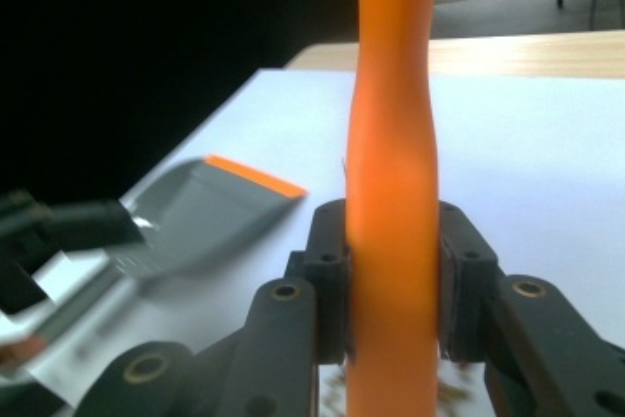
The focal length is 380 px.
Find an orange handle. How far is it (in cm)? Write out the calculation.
Pixel: (393, 153)
Edge pixels: (348, 208), (436, 208)
Span in pixels = 436 - 348 = 88 px
Actual span ≈ 2.0 cm
Depth = focal length * actual span / span in pixels = 380 * 2.0 / 88 = 8.6 cm
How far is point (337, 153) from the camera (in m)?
0.358
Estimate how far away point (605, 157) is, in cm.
24.2
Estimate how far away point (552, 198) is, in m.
0.237
